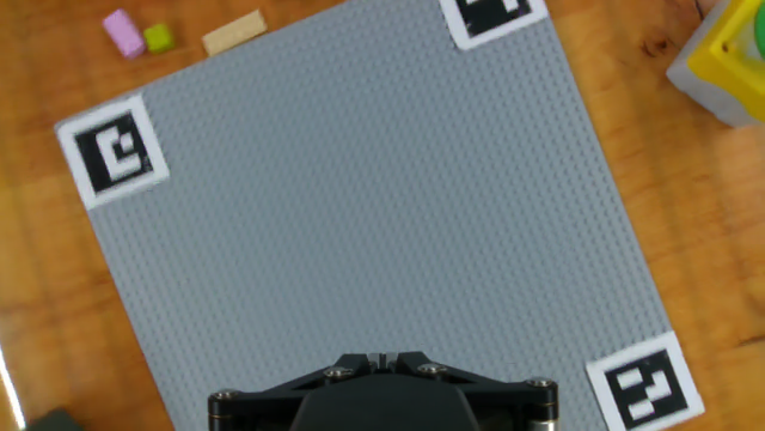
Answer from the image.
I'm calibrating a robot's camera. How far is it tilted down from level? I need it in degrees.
87
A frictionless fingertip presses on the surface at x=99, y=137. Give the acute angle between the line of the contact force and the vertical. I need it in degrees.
1
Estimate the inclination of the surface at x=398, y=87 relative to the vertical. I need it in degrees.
90
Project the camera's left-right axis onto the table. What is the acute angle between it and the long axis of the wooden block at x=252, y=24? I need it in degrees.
26
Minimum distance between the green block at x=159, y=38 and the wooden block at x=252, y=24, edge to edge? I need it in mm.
21
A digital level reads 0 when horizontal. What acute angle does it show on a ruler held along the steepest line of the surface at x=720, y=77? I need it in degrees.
88
